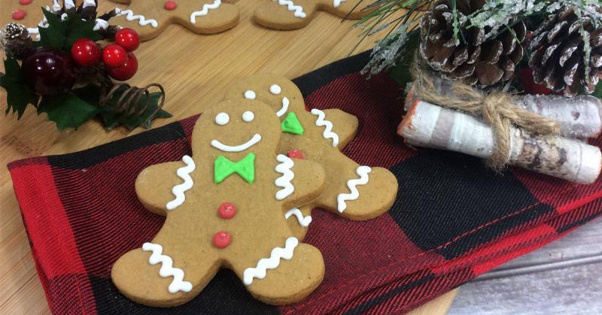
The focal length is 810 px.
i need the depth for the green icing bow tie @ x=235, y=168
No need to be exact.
44 centimetres.
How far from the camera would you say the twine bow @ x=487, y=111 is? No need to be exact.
46 centimetres.
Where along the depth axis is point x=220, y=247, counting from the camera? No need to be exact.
42 centimetres.
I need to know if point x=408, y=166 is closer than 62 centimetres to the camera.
Yes.
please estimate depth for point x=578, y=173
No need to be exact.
45 centimetres.
